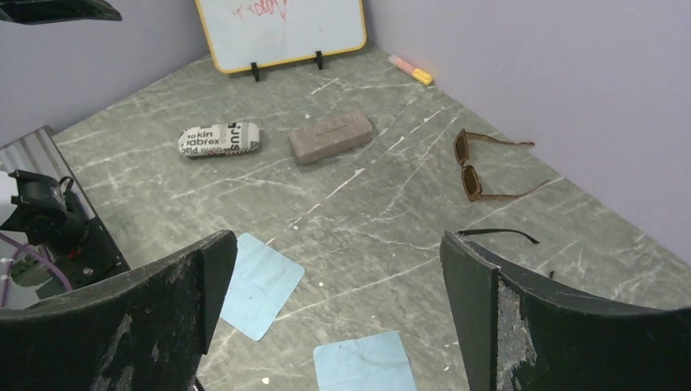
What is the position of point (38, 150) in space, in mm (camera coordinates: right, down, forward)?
(-629, -92, 732)

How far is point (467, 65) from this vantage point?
27.97 inches

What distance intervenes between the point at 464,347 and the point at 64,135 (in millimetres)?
914

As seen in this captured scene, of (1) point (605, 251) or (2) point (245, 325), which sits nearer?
(2) point (245, 325)

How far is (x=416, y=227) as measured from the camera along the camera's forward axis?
63.4 centimetres

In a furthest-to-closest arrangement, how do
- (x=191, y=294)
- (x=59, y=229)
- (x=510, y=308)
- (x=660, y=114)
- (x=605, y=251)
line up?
(x=605, y=251)
(x=59, y=229)
(x=660, y=114)
(x=191, y=294)
(x=510, y=308)

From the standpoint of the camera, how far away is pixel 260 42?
79.3cm

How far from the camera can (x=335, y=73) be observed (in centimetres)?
83.0

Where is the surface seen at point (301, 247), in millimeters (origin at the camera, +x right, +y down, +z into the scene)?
(-75, 90, 618)

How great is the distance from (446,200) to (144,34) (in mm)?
722

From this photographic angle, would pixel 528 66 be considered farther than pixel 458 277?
Yes

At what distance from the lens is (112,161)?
719mm

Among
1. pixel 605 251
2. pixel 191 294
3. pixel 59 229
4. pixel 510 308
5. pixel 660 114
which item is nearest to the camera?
pixel 510 308

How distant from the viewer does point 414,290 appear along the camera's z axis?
57.8 centimetres

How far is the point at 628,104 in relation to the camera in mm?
519

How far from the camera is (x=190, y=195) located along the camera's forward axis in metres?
0.675

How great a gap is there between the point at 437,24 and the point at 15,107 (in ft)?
2.793

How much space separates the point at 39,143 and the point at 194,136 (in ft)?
1.118

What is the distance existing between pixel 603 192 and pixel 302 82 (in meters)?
0.649

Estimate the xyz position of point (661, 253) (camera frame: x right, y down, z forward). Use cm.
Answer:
(54.3, 10.0, 59.8)

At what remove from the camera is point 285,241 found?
2.054 ft

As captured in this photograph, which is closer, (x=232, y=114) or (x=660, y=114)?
(x=660, y=114)

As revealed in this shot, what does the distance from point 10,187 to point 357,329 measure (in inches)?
20.90
